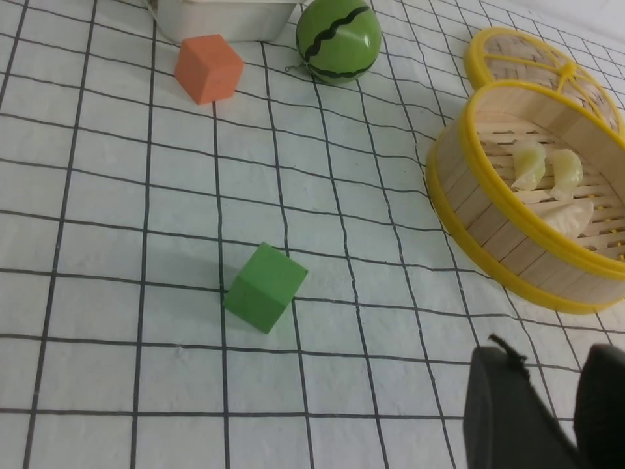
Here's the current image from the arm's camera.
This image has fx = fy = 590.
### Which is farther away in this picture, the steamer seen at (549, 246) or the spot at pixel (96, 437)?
steamer seen at (549, 246)

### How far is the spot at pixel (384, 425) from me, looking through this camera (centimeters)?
36.9

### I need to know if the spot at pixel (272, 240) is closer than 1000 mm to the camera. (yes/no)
Yes

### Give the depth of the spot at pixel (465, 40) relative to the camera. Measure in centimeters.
78.6

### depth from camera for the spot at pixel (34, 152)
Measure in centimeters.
38.5

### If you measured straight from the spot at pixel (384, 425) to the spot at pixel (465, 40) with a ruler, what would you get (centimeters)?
58.5

